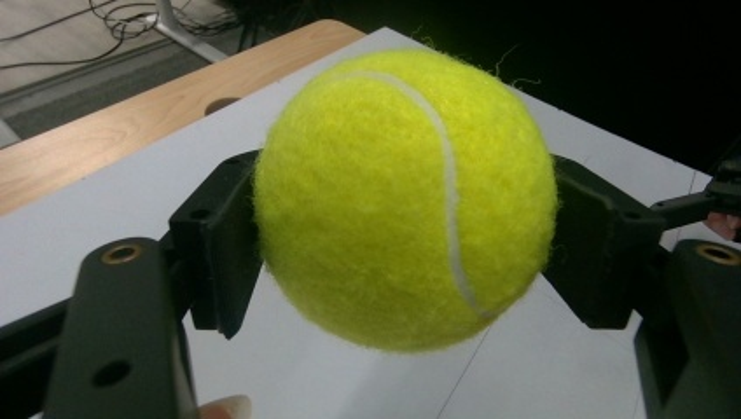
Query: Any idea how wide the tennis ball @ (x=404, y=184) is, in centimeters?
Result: ~6.9 cm
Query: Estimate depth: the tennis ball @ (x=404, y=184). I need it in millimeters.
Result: ~71 mm
